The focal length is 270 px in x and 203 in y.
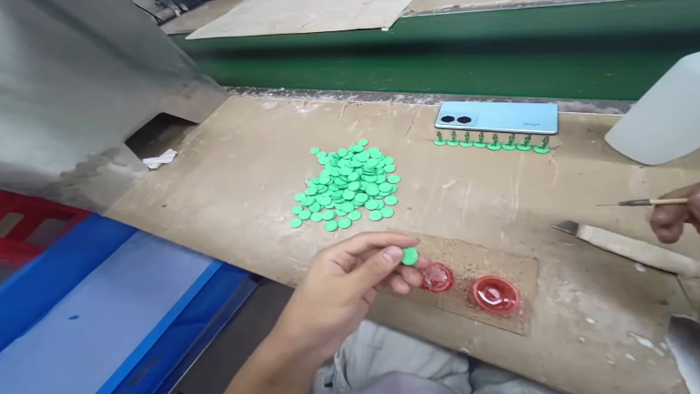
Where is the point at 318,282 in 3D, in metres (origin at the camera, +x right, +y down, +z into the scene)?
(-0.023, 0.086, 0.230)

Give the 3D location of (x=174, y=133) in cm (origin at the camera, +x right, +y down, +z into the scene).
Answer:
(-39.1, -19.1, 60.6)

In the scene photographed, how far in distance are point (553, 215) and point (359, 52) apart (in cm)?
58.8

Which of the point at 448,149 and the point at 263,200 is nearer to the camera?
the point at 448,149

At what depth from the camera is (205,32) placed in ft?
2.974

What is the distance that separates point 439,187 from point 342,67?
0.449 metres

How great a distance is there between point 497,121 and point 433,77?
0.195 metres

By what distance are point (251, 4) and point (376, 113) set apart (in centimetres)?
107.6

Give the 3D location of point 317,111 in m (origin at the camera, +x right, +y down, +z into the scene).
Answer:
(-0.062, -0.222, 0.504)

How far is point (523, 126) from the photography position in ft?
1.170

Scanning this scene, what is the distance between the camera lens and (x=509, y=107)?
378mm

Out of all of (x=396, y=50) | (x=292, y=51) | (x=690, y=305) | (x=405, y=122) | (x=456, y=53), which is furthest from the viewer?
(x=292, y=51)

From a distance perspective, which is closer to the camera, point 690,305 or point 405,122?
point 690,305

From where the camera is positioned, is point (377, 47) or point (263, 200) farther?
point (377, 47)

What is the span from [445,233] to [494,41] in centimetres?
52.3

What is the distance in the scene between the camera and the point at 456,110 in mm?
402

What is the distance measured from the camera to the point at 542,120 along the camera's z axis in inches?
13.89

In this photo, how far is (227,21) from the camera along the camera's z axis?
36.41 inches

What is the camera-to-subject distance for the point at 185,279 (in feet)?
2.260

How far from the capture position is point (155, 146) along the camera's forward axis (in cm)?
61.5

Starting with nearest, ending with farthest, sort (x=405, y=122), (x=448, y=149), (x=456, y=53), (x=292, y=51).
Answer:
(x=448, y=149) → (x=405, y=122) → (x=456, y=53) → (x=292, y=51)

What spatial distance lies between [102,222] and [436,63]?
957 mm

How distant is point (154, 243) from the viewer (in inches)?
28.71
